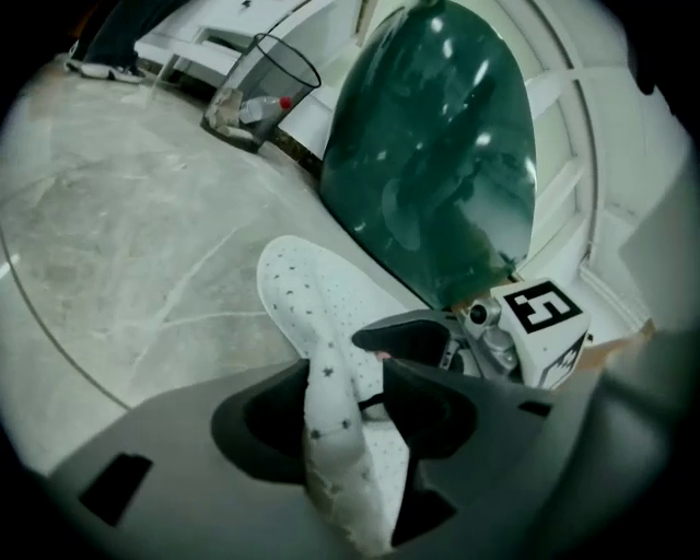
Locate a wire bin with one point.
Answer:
(264, 93)

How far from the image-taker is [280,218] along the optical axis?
22.6 cm

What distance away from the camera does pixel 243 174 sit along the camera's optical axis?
0.23 m

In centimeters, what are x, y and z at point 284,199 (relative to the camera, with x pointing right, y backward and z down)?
(-12.3, -28.5, -15.2)

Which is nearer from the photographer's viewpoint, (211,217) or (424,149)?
(211,217)

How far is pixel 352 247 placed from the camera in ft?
1.28

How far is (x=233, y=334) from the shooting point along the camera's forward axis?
3.43 inches

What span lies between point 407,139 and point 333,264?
301 mm

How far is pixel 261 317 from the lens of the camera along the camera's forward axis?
11.0cm

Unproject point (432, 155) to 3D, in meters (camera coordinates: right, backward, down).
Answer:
(0.170, -0.272, -0.255)

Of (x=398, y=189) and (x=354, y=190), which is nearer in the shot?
(x=398, y=189)

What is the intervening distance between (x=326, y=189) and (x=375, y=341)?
1.419 ft

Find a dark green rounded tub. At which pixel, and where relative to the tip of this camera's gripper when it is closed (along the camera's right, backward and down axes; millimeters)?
(438, 143), offset (170, -143, -328)

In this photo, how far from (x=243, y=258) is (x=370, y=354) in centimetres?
15.4

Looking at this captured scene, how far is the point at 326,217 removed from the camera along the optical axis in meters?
0.40

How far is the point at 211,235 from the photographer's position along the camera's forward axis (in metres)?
0.12

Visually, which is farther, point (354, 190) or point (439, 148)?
point (354, 190)

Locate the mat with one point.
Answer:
[318, 318]

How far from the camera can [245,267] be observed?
0.415 feet

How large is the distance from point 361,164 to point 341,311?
1.118 ft
